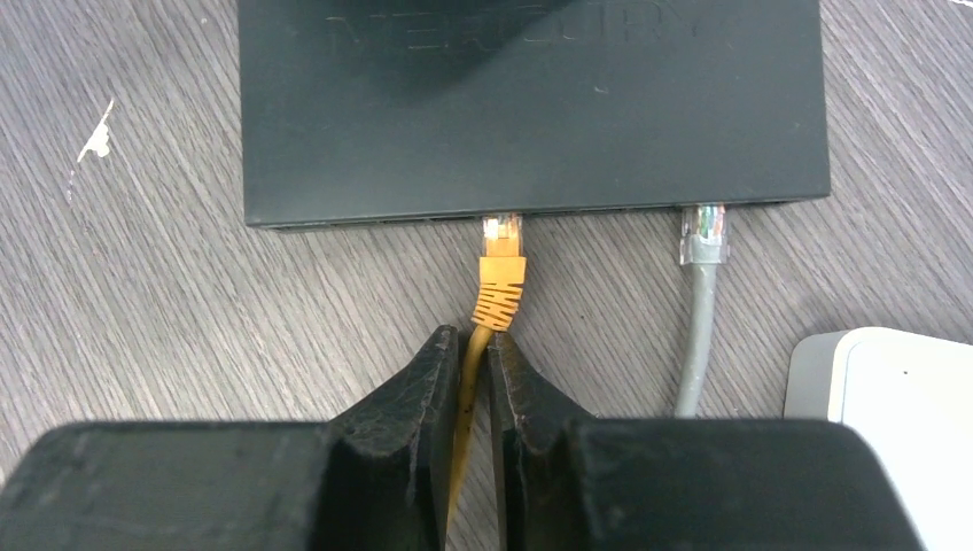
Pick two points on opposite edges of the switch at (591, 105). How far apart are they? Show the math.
Real size: about 16.0 cm
Opposite edges: (241, 114), (823, 100)
Apparent size = sqrt((823 - 241)^2 + (114 - 100)^2) = 582 px
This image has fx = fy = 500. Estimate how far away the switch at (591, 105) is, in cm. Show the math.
Depth = focal length * real size / apparent size = 500 * 16.0 / 582 = 13.7 cm
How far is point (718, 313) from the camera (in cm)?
15.3
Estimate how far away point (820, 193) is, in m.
0.13
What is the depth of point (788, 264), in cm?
15.4
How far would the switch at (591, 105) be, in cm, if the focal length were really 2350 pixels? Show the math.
Depth = focal length * real size / apparent size = 2350 * 16.0 / 582 = 64.6 cm
